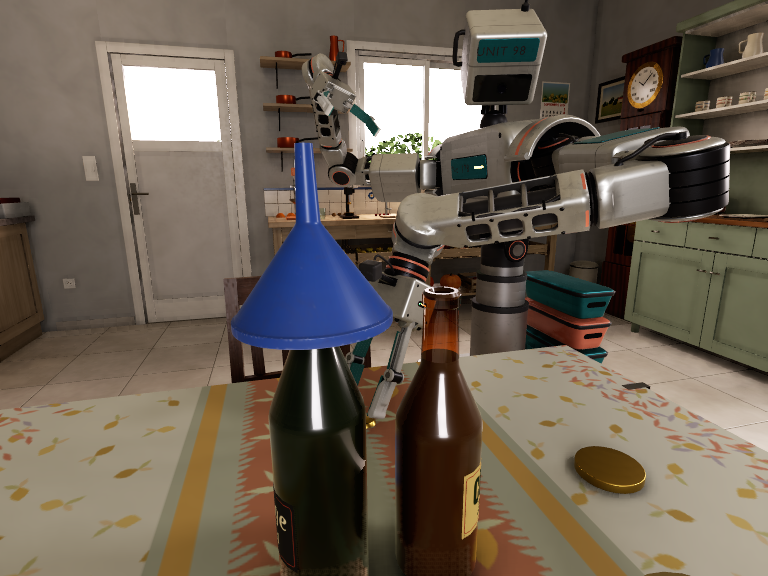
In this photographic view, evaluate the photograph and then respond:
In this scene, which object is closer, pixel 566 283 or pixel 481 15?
pixel 481 15

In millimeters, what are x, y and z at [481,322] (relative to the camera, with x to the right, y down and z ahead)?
(278, 98, 1227)

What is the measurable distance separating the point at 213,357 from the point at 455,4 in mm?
3450

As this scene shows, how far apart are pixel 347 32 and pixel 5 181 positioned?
9.186 feet

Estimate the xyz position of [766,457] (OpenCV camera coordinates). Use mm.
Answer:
(481, 213, 540)

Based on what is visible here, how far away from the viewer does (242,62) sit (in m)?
3.340

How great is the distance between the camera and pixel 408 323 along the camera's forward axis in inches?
23.14

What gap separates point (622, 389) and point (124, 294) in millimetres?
3739

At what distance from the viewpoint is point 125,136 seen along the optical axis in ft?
10.665

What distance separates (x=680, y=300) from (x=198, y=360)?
3.208m

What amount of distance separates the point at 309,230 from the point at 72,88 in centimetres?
383.5

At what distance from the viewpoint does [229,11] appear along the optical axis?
324.3cm

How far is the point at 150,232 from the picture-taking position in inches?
135.84

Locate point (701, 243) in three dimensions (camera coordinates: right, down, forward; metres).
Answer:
(1.976, -0.277, 2.673)

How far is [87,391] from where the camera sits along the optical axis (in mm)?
2400

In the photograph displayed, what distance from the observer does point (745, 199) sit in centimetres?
284.6

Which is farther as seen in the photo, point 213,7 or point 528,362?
point 213,7

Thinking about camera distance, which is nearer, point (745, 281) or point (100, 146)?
point (745, 281)

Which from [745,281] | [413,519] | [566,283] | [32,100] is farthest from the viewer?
[32,100]

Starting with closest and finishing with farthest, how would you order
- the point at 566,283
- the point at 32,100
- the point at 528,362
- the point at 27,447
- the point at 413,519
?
the point at 413,519 → the point at 27,447 → the point at 528,362 → the point at 566,283 → the point at 32,100

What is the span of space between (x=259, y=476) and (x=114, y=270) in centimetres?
356.2

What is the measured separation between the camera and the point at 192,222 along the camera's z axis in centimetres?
351.3

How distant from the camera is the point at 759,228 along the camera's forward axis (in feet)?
7.713
